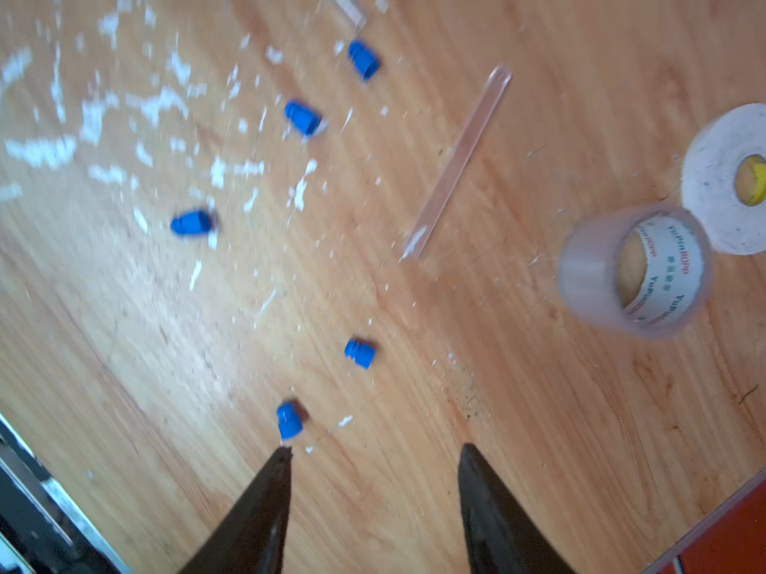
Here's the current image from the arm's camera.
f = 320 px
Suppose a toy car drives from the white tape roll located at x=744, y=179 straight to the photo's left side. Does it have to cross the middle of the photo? yes
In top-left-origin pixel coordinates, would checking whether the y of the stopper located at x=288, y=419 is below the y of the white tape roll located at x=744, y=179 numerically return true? no
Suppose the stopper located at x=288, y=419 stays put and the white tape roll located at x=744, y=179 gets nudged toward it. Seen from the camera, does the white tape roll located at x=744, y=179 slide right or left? left
